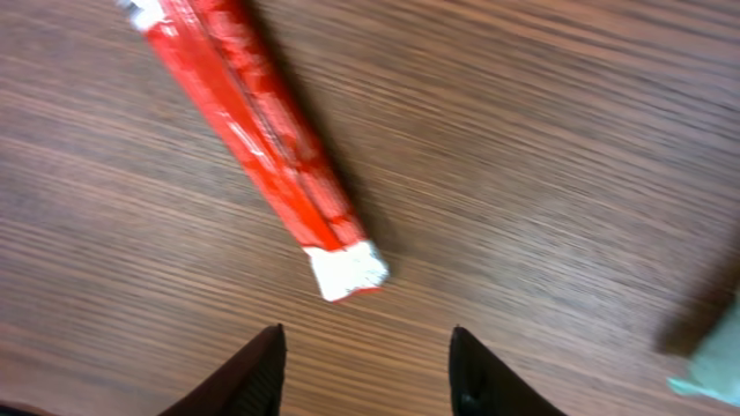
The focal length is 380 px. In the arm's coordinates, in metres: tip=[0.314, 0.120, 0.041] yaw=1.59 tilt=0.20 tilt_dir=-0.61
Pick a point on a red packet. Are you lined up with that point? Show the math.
Red packet: pixel (199, 32)
Where the gripper would land: (383, 224)
Error right in the image ≈ -0.048 m
Error up in the image ≈ 0.066 m
Image right, in the arm's axes = (cos(yaw), sin(yaw)) = (cos(1.59), sin(1.59)) = (-0.019, 1.000)
Image up, in the arm's axes = (-sin(yaw), cos(yaw)) = (-1.000, -0.019)
Move = error right × image right + error up × image up = -0.048 × (-0.019, 1.000) + 0.066 × (-1.000, -0.019) = (-0.065, -0.049) m
Goal = tip + move = (0.314, 0.120) + (-0.065, -0.049) = (0.249, 0.071) m
Distance to move = √((-0.065)² + (-0.049)²) = 0.081 m
Lined up (within 0.02 m)? 0.081 ≥ 0.02, so no
